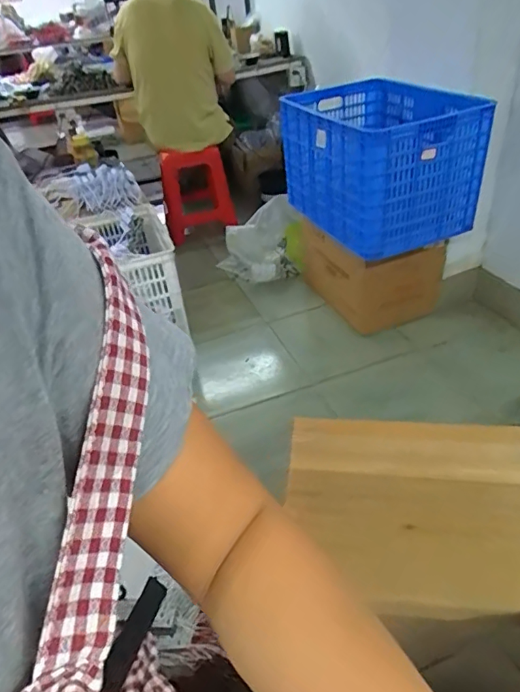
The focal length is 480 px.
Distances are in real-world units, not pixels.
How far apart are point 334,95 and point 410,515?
1.501m

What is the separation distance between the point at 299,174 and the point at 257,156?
3.845 ft

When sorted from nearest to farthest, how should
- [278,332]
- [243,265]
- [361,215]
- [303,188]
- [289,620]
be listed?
[289,620], [361,215], [303,188], [278,332], [243,265]

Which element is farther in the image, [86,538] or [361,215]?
[361,215]

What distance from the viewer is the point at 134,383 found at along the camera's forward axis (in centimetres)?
23.7

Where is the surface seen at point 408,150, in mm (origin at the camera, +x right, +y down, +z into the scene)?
(378, -500, 1230)

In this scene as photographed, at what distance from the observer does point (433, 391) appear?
1466 millimetres

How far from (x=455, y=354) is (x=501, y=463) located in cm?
99.4

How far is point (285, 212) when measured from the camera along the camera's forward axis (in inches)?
80.80

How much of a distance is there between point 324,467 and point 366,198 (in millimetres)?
912

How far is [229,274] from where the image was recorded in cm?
212.4

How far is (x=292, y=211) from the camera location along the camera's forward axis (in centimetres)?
201.5

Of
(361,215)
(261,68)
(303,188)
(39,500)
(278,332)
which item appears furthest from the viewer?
(261,68)

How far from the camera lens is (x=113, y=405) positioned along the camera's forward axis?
22.7 centimetres

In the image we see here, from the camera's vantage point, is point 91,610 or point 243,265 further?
point 243,265

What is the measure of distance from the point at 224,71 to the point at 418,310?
55.00 inches

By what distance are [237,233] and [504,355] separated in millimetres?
1103

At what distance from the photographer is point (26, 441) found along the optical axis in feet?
0.654

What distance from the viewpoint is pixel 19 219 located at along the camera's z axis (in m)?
0.196

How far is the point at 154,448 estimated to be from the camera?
24.8cm

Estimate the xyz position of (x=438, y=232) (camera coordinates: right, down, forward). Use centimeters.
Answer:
(52.9, -33.5, 142.4)

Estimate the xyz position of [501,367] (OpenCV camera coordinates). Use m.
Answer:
(0.758, 0.067, 1.507)

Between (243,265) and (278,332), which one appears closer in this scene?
(278,332)
